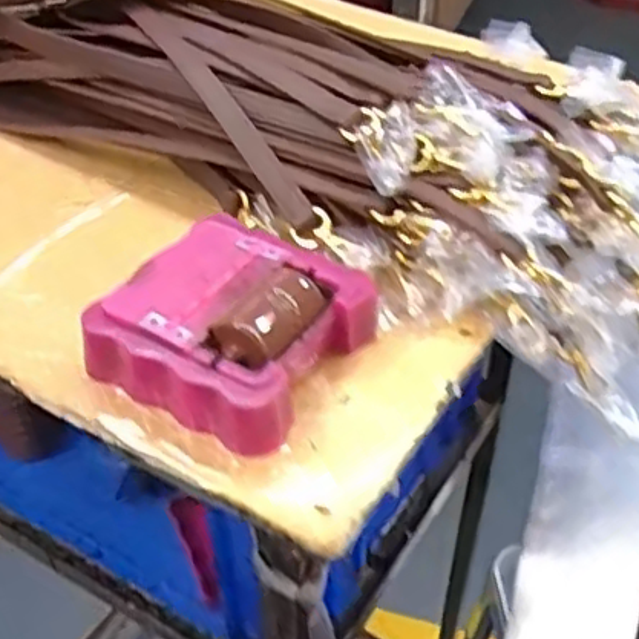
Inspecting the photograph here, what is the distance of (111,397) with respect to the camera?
430 mm

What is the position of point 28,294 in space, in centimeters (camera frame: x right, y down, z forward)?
(-15.9, -1.3, 49.6)

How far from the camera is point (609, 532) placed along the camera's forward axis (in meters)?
0.654

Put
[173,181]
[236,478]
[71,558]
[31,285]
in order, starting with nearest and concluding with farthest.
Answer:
1. [236,478]
2. [31,285]
3. [173,181]
4. [71,558]

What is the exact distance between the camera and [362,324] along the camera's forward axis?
450 millimetres

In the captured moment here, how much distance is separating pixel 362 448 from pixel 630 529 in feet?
1.098

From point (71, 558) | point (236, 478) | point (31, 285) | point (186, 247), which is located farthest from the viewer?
point (71, 558)

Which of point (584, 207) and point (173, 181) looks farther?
point (173, 181)

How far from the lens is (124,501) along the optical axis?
814mm

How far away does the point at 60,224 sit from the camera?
20.99 inches

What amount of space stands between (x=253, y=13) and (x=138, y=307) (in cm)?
29.1

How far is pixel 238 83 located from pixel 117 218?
0.362 ft

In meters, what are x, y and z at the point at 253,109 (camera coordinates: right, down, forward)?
(-0.038, -0.122, 0.521)

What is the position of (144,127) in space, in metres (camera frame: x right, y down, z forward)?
(-0.113, -0.124, 0.586)

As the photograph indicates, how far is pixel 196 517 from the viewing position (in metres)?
0.773

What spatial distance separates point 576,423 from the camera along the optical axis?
0.699 metres

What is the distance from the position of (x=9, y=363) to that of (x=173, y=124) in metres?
0.205

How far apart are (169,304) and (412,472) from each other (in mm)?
444

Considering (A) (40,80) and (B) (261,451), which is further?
(A) (40,80)

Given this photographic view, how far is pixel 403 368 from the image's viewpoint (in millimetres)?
446

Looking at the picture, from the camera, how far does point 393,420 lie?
0.420 metres

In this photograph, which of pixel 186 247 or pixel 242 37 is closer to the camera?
pixel 186 247

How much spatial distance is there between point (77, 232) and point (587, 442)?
1.371ft
